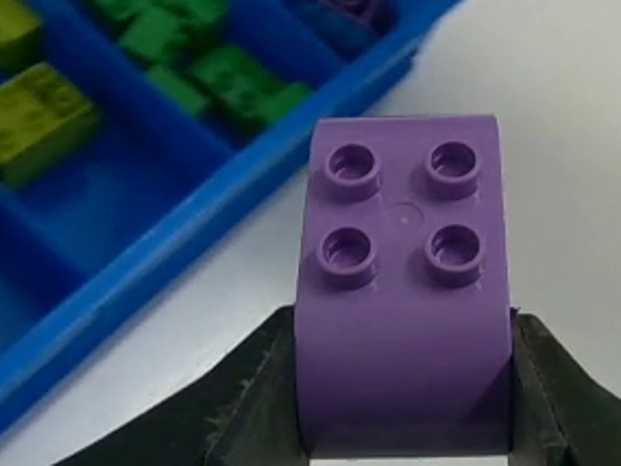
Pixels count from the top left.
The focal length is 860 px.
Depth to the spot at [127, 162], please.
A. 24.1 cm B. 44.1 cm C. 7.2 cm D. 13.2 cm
B

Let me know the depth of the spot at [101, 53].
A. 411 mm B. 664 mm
A

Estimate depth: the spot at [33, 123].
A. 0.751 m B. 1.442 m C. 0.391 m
C

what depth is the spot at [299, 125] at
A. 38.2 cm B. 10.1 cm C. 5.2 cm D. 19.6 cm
A

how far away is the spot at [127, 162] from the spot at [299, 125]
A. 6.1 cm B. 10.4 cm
B

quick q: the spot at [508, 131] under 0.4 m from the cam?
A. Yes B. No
B

